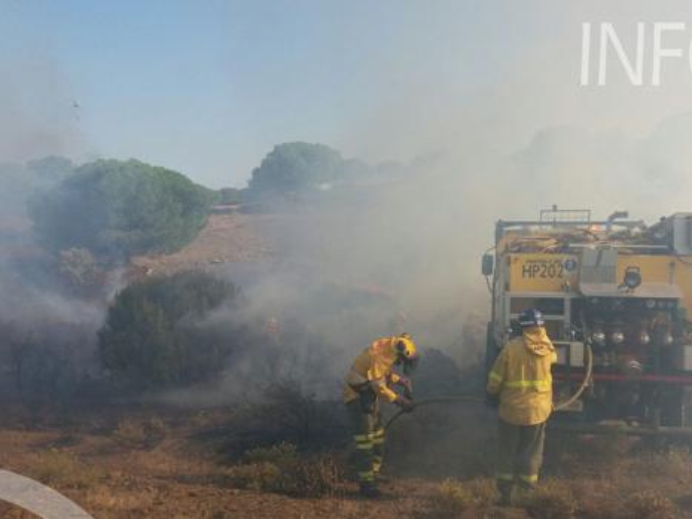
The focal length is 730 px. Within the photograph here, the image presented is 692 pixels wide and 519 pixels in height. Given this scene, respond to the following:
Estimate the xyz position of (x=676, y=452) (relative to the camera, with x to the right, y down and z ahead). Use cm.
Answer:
(353, 207, 758)

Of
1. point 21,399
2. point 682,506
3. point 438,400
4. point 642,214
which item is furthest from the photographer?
point 642,214

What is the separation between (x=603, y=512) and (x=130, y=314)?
900cm

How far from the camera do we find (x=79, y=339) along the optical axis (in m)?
14.8

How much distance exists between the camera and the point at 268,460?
7807 millimetres

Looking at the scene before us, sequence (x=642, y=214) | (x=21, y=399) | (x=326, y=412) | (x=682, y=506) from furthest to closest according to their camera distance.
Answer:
(x=642, y=214), (x=21, y=399), (x=326, y=412), (x=682, y=506)

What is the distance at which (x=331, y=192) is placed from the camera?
124 feet

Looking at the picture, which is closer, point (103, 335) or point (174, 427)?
point (174, 427)

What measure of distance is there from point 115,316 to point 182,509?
7.33m

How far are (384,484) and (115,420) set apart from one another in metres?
5.30

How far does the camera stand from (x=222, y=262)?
2597 centimetres

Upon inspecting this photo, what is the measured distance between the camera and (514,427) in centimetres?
646

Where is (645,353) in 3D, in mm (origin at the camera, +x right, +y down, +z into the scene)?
(3247, 1019, 7725)

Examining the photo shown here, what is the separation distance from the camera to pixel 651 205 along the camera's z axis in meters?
21.8

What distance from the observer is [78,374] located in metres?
13.4

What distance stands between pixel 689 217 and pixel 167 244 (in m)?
18.8

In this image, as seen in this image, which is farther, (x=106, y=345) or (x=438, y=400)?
(x=106, y=345)

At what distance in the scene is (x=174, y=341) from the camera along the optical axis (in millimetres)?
12535

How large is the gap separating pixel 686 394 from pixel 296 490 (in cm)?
427

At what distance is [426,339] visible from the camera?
16017mm

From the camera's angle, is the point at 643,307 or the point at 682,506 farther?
the point at 643,307

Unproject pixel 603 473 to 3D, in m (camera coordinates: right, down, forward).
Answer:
(2.66, 2.21, 7.37)

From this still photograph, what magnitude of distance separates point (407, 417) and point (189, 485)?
114 inches
